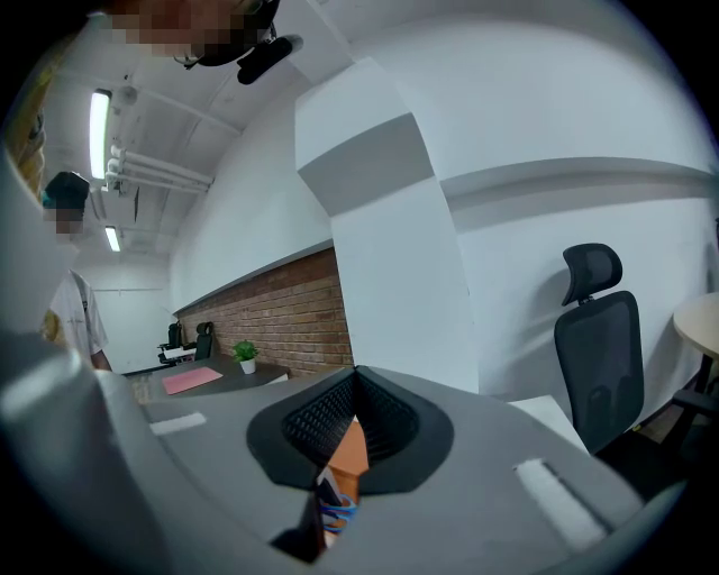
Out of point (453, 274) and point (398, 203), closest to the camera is point (453, 274).
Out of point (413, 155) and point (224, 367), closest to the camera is point (413, 155).
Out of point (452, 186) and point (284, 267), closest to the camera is point (452, 186).
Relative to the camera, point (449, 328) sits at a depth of 45.5 cm.
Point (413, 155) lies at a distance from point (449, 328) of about 53.2 cm.
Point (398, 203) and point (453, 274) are 28.5 cm apart.
